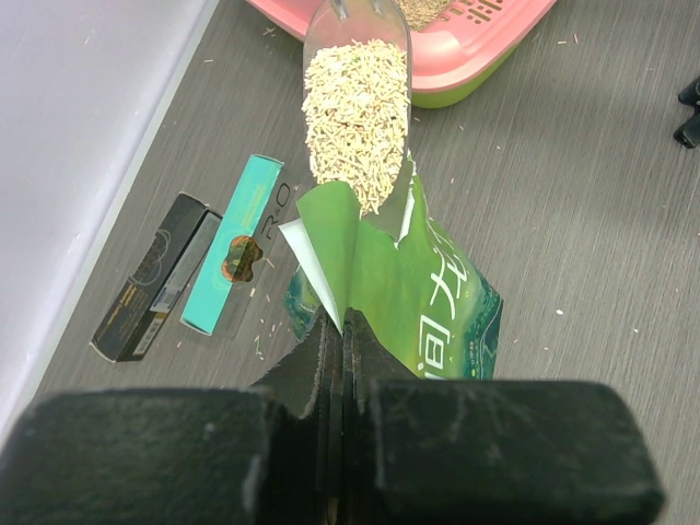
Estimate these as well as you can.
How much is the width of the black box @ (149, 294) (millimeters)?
51
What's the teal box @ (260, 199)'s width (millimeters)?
55
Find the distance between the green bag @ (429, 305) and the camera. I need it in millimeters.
218
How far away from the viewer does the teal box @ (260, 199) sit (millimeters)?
434
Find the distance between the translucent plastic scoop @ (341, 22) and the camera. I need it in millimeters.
227
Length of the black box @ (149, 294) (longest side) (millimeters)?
186
